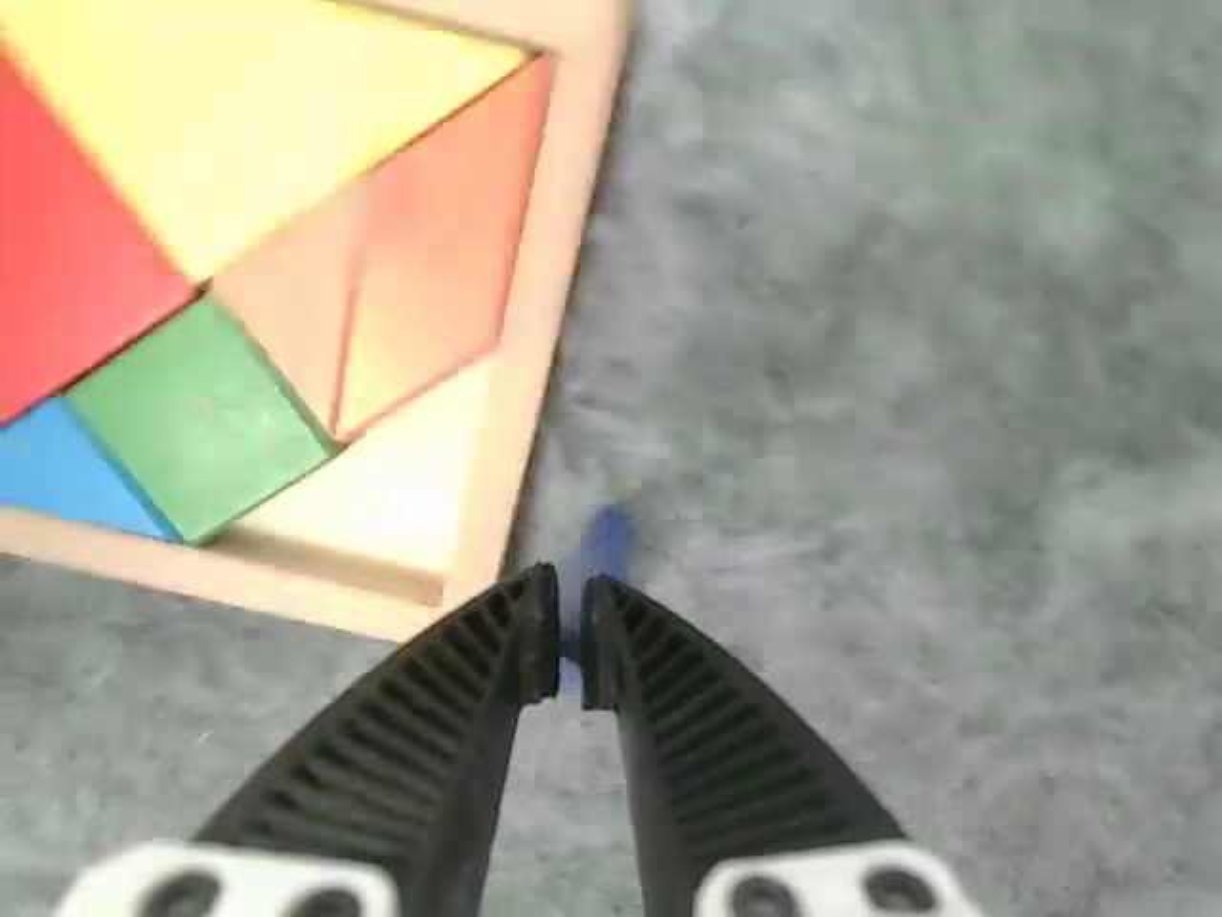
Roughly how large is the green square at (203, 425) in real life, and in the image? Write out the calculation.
Actual span ≈ 3.5 cm
Edge pixels: (137, 341), (262, 501)
Span in the image = √((262 - 137)² + (501 - 341)²) = 203 px
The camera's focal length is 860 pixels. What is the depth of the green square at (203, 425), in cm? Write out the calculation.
Distance from the camera = focal length · actual span / span in the image = 860 · 3.5 / 203 = 14.8 cm
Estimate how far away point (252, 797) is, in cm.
8.2
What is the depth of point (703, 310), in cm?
15.8
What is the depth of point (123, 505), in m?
0.163
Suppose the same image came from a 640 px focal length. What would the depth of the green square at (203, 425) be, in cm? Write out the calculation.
Distance from the camera = focal length · actual span / span in the image = 640 · 3.5 / 203 = 11.0 cm
